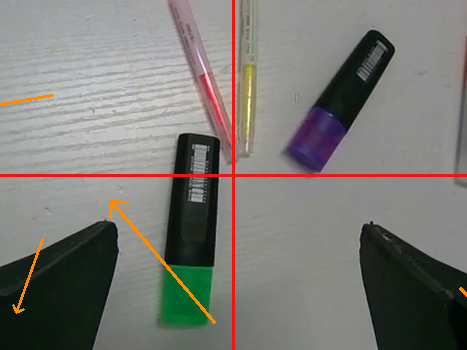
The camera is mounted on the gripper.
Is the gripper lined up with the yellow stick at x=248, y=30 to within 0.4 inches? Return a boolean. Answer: false
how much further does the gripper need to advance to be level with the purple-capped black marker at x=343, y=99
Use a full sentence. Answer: Only counting the approach direction, the purple-capped black marker at x=343, y=99 is forward of the fingertip plane by 5.2 inches.
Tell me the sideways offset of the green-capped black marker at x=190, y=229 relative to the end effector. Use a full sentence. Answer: Seen from the wrist camera, the green-capped black marker at x=190, y=229 is offset from the fingertips by 1.1 inches left.
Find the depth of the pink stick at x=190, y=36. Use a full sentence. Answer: The distance between the lens and the pink stick at x=190, y=36 is 10.0 inches.
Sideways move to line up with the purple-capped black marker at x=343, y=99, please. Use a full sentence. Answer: The side offset from the fingertips to the purple-capped black marker at x=343, y=99 works out to 2.4 inches right.
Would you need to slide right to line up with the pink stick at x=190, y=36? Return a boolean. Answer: false
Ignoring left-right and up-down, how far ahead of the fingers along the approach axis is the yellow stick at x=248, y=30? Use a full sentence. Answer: The forward distance from the fingertips along the gripper's axis to the yellow stick at x=248, y=30 is 6.3 inches.
